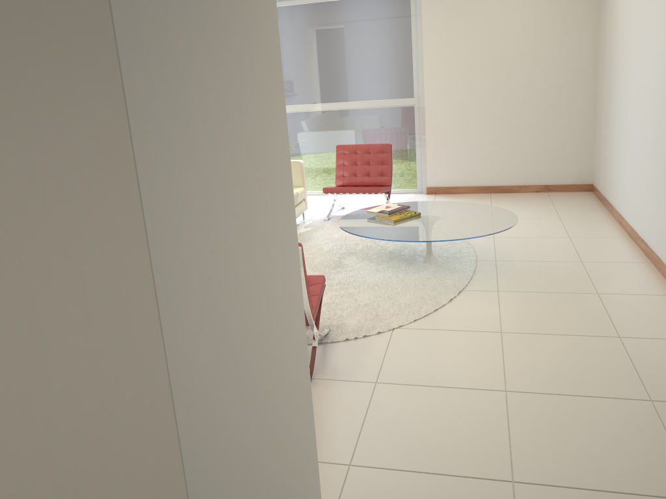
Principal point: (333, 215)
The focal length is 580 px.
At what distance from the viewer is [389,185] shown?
6.86 meters

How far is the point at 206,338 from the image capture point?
1220 mm

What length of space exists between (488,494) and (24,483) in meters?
1.80

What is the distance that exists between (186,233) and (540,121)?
6.78m

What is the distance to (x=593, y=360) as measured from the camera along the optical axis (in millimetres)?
3301

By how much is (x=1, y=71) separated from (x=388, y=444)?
2319 millimetres

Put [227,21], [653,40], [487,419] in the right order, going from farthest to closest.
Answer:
[653,40]
[487,419]
[227,21]

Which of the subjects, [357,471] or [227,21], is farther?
[357,471]

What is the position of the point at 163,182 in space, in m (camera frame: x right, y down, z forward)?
(-0.31, -0.06, 1.06)

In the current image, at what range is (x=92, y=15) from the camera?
0.92m

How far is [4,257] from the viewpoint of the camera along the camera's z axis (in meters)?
1.09

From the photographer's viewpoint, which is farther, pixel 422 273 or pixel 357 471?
pixel 422 273

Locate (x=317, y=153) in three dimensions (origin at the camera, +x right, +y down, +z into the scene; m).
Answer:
(-0.22, -0.87, 8.04)

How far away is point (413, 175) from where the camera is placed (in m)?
7.79

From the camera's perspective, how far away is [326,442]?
2.75 m

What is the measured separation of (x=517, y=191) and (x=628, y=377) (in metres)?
4.56

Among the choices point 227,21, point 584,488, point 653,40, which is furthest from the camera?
point 653,40

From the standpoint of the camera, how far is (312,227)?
6522 mm

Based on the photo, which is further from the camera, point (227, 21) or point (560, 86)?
point (560, 86)

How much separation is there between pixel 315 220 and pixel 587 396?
4.20m

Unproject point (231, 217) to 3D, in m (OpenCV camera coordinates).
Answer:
(-0.24, 0.01, 1.35)

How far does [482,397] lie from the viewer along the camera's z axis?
119 inches

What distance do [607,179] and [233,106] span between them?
599 cm
